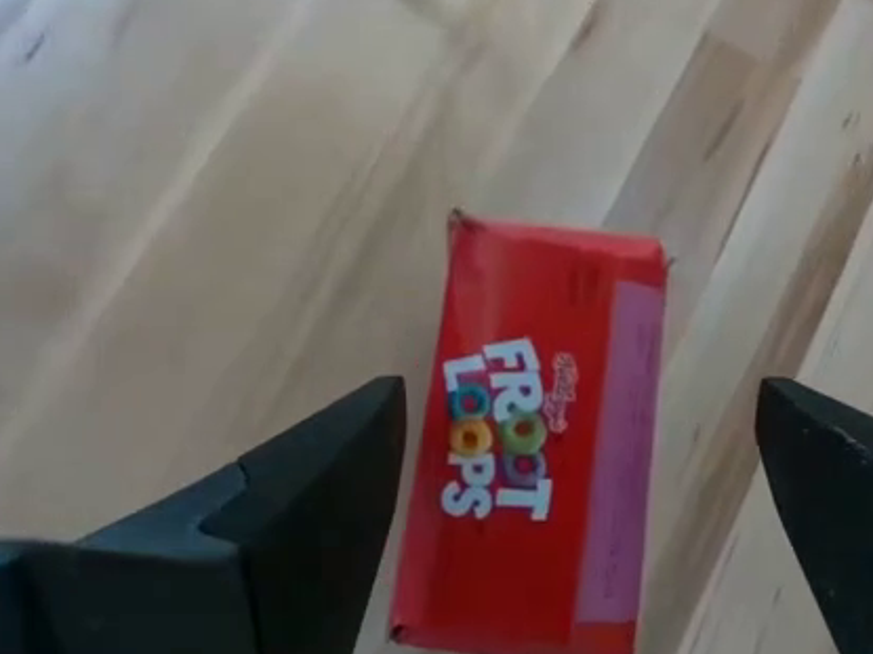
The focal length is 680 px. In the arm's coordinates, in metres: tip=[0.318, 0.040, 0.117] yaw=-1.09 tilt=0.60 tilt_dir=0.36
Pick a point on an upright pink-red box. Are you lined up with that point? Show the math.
Upright pink-red box: at (529, 440)
Going straight down, the gripper lands at: (586, 412)
Gap right in the picture ≈ -0.009 m
Gap up in the picture ≈ -0.004 m
Picture right, in the arm's axes = (cos(yaw), sin(yaw)) = (cos(-1.09), sin(-1.09)) = (0.462, -0.887)
Picture up, in the arm's axes = (-sin(yaw), cos(yaw)) = (0.887, 0.462)
Move = gap right · picture right + gap up · picture up = -0.009 · (0.462, -0.887) + (-0.004) · (0.887, 0.462) = (-0.008, 0.006) m
Target = tip + move = (0.318, 0.040) + (-0.008, 0.006) = (0.310, 0.046) m
Length of the move = √((-0.008)² + 0.006²) = 0.010 m
Lined up (within 0.02 m)? 0.010 < 0.02, so yes
